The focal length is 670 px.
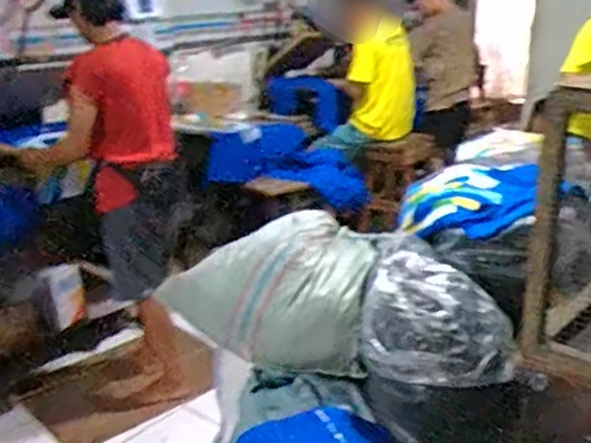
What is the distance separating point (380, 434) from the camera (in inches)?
59.57

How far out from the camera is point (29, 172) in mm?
2468

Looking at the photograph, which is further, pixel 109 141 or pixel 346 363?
pixel 109 141

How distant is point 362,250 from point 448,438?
1.884 feet

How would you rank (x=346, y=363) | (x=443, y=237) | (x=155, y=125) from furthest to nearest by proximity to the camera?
(x=155, y=125), (x=443, y=237), (x=346, y=363)

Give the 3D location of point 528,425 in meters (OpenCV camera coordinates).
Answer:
(0.556, 0.488, 1.578)

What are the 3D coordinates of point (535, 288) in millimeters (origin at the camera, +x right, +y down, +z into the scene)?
(493, 138, 1357)

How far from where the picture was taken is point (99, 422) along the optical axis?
263.1 cm

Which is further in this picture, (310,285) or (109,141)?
(109,141)

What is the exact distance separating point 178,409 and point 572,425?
5.099 ft

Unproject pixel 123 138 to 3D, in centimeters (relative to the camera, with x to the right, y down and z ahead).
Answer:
(-62.1, -29.9, 244.1)

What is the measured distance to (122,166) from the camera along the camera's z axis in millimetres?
2600

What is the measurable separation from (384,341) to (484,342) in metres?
0.232

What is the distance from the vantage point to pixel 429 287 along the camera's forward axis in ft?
5.294

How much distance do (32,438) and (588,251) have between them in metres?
2.076

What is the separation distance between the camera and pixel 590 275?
5.143ft

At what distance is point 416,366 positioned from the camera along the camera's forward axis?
5.028 feet

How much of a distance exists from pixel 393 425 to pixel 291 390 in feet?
0.916

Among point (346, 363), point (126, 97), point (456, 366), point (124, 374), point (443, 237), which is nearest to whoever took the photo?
point (456, 366)

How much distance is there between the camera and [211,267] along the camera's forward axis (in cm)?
194.3

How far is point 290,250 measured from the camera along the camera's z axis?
5.970 feet

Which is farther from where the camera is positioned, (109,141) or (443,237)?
(109,141)

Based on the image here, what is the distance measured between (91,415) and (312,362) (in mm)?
1281
